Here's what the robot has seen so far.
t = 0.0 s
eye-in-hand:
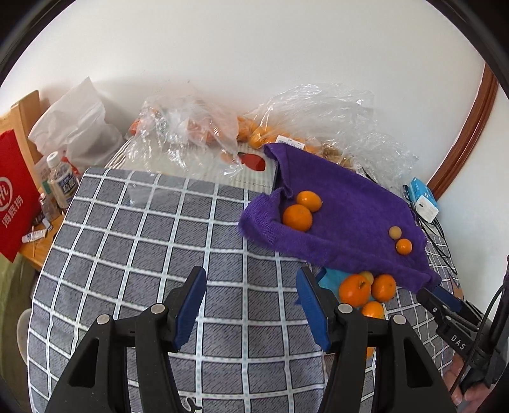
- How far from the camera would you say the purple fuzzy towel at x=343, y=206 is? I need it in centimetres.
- 32 cm.
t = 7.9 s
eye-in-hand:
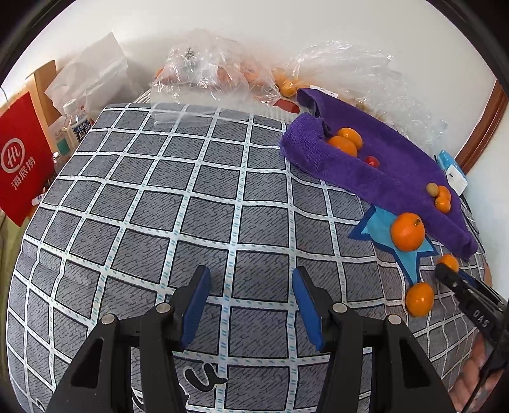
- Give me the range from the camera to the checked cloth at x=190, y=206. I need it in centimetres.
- 15 cm.
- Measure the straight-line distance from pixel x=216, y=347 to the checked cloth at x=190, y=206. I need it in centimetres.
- 10 cm.
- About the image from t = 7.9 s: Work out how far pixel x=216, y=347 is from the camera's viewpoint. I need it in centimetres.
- 9 cm.
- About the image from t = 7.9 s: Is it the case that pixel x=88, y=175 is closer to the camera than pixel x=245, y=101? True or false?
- True.
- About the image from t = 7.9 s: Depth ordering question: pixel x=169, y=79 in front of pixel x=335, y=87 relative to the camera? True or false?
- True.
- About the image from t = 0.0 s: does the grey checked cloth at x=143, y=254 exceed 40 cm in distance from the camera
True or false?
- False.
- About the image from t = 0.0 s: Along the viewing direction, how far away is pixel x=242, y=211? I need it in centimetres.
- 25 cm.
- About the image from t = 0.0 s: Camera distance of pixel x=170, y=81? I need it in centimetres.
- 34 cm.
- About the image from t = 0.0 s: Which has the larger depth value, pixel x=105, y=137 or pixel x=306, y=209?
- Pixel x=105, y=137.
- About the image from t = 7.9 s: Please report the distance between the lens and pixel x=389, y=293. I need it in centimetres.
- 13 cm.
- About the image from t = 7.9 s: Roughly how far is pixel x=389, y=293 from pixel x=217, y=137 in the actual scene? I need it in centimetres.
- 23 cm.
